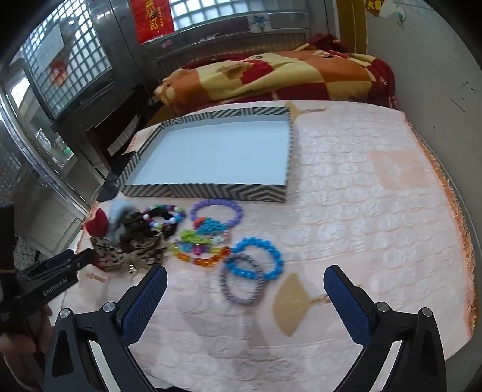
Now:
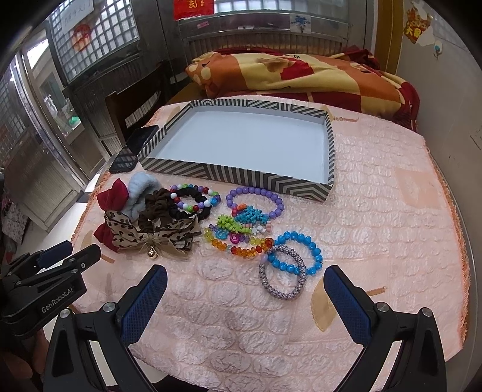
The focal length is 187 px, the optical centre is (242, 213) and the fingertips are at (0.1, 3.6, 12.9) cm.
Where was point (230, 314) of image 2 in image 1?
[196, 320]
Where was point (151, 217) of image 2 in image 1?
[129, 238]
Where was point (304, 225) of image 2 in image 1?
[264, 229]
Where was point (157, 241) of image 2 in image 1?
[133, 259]
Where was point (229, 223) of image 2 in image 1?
[190, 236]
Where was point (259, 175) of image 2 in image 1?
[213, 187]
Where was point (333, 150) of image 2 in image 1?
[290, 146]
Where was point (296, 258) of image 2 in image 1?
[253, 264]
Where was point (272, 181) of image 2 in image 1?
[227, 191]
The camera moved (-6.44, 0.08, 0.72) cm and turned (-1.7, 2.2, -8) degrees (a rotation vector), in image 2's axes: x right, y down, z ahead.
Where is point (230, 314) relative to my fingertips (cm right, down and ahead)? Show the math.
In image 1: (196, 320)
Lens distortion: too large to triangulate
Depth ~ 18.1 cm
Right of the camera ~ -1.4 cm
Down from the camera ~ 10.9 cm
From the fingertips = (right, down, depth) - fingertips = (-1.4, 10.9, 18.1) - (0.1, 3.6, 12.9) = (-1.5, 7.3, 5.2) cm
Would closing now pinch that exact spot? no
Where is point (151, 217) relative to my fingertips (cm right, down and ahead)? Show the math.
In image 1: (129, 238)
Lens distortion: too large to triangulate
Depth ~ 23.8 cm
Right of the camera ~ -12.7 cm
Down from the camera ~ 0.5 cm
From the fingertips = (right, down, depth) - fingertips = (-12.7, 0.5, 23.8) - (0.1, 3.6, 12.9) = (-12.8, -3.1, 10.9) cm
Would closing now pinch that exact spot? no
